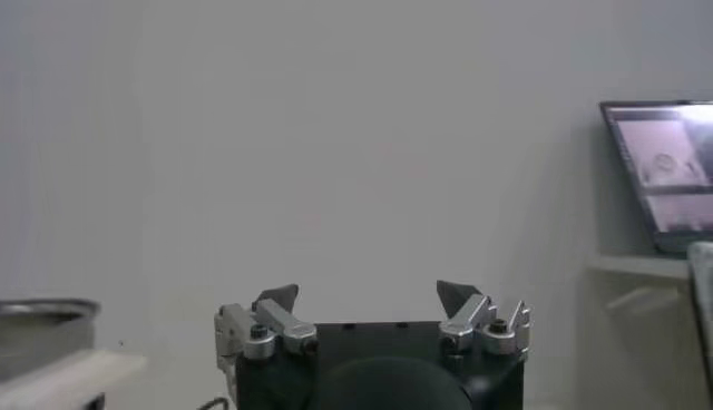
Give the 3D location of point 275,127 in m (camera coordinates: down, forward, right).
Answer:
(-0.127, 0.555, -0.126)

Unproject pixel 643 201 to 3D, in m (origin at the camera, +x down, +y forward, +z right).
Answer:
(-0.014, 0.512, 0.401)

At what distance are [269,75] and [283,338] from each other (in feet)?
1.62

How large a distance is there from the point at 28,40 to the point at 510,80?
28.61 inches

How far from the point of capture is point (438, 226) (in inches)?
22.51

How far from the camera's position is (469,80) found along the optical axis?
0.59 meters

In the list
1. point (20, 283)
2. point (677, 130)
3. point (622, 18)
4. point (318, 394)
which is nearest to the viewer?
point (318, 394)

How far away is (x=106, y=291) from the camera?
50.8 cm

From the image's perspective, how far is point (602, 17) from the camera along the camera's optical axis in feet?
2.02

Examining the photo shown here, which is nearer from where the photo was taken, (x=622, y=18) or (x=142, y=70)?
(x=142, y=70)

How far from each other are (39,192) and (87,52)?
21.2cm

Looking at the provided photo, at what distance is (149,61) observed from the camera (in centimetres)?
54.1

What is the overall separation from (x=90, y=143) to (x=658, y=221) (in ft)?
2.64

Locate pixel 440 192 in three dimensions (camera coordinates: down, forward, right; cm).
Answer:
(-3.0, 57.5, 12.8)

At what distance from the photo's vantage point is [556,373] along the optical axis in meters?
0.57

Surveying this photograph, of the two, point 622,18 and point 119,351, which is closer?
point 119,351

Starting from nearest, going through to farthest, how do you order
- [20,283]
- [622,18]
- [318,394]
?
1. [318,394]
2. [20,283]
3. [622,18]

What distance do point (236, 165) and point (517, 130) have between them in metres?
0.45

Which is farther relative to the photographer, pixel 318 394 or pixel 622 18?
pixel 622 18

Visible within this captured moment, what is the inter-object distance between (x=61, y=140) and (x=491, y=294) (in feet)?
2.21

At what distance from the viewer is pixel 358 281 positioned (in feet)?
1.82

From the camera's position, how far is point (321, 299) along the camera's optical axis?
547 mm

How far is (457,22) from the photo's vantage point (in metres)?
0.59
